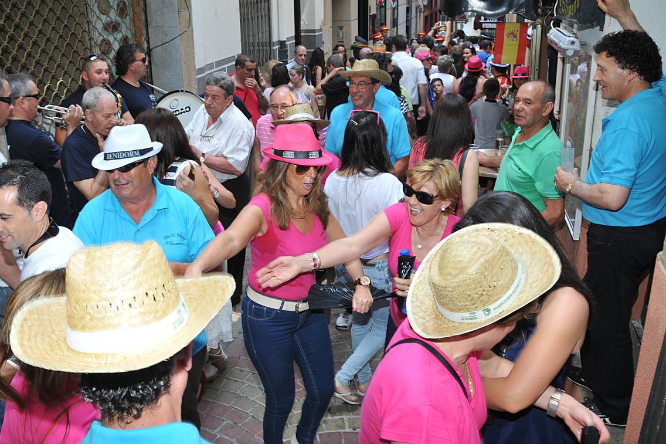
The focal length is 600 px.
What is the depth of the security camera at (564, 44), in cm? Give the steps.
Edge pixels: (549, 29), (577, 54)
Actual span: about 30.9 cm
Span in pixels = sqrt((577 - 549)^2 + (54 - 29)^2) = 38 px
Distance from the camera = focal length * actual span / span in pixels = 600 * 30.9 / 38 = 487.9 cm
